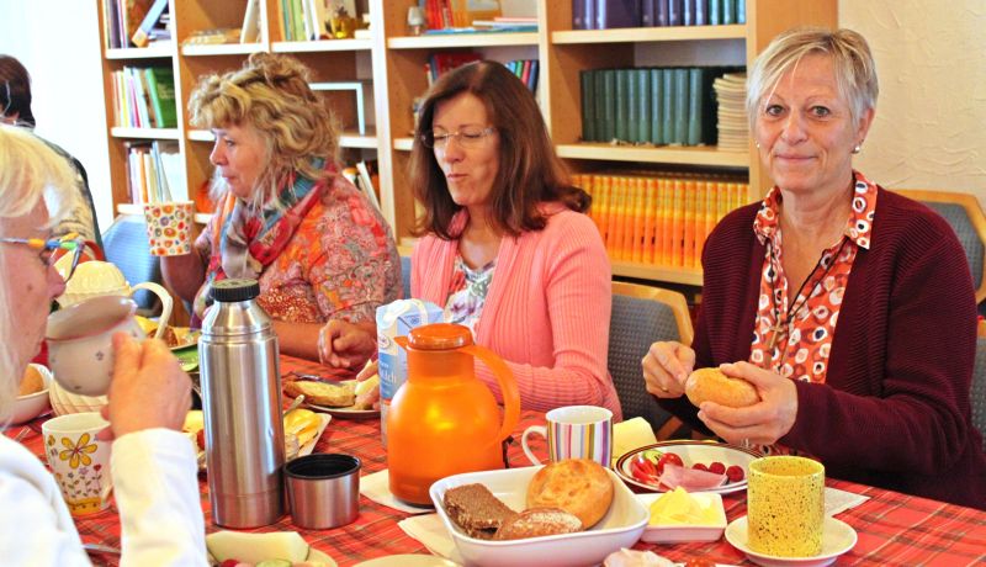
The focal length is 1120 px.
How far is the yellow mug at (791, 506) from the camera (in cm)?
124.6
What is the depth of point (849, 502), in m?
1.411
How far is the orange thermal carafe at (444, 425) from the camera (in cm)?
144.3
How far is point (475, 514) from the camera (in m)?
1.318
